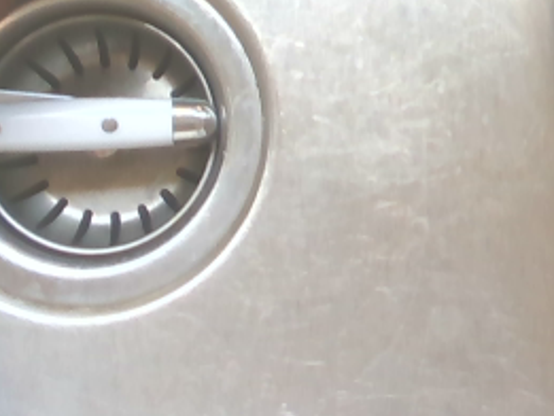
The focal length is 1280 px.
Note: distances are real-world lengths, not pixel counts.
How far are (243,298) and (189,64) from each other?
0.076 m

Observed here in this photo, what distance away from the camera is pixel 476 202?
15.85 inches

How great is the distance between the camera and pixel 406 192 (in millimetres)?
404

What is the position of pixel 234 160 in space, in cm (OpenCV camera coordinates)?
(-1.3, -1.5, 40.6)

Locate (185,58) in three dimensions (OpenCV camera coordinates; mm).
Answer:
(-29, -48, 412)

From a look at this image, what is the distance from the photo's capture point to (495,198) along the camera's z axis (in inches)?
15.82

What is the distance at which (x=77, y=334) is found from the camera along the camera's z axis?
0.411 m

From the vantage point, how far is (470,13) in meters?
0.402

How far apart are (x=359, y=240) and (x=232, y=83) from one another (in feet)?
0.209

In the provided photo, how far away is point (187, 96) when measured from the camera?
0.413m

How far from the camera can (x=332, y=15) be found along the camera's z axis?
40.6cm

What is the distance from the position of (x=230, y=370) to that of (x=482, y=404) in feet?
0.258

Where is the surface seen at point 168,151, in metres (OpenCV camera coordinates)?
(-0.034, -0.018, 0.414)

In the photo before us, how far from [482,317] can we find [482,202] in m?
0.036

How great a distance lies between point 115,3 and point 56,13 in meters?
0.020

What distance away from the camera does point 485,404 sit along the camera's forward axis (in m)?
0.401

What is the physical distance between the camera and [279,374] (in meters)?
0.406

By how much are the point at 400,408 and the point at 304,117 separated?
0.095m
